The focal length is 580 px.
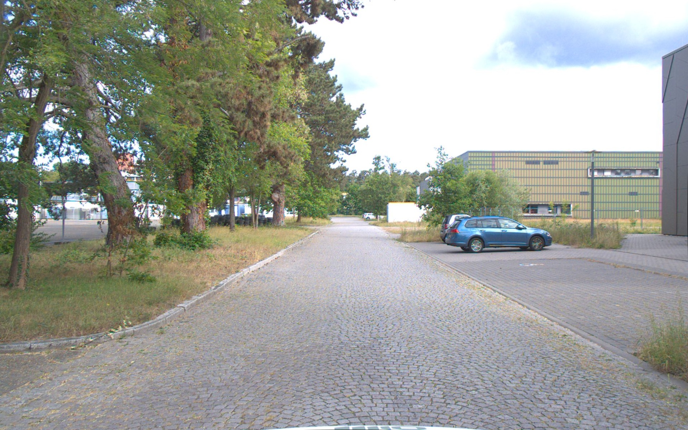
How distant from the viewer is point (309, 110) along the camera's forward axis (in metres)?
41.4

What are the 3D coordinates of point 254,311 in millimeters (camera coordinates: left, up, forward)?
(1578, -1583, 9600)

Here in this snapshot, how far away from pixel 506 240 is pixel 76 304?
1935cm

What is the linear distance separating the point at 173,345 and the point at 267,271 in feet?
30.0

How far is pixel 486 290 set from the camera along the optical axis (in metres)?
12.7

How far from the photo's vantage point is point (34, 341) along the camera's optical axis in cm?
696

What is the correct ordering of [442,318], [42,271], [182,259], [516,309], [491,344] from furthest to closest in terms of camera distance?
1. [182,259]
2. [42,271]
3. [516,309]
4. [442,318]
5. [491,344]

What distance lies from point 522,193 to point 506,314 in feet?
223

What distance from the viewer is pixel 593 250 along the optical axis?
904 inches

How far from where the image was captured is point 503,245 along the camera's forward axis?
24711 mm

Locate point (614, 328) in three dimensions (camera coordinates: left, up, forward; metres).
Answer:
(-3.88, -1.64, 8.50)

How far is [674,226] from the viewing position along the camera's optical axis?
32408 millimetres

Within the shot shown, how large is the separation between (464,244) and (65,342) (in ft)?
64.0

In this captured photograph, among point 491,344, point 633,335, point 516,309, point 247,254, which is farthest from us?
point 247,254

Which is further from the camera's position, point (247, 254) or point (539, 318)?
point (247, 254)

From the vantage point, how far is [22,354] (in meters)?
6.67

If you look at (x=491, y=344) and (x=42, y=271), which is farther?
(x=42, y=271)

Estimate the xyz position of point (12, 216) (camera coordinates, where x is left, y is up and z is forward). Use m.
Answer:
(6.01, -0.10, 10.31)

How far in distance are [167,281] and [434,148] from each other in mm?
27161

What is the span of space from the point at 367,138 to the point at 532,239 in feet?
85.9

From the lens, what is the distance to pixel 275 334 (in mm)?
7568

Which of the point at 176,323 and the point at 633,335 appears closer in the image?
the point at 633,335

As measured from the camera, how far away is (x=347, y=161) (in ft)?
161
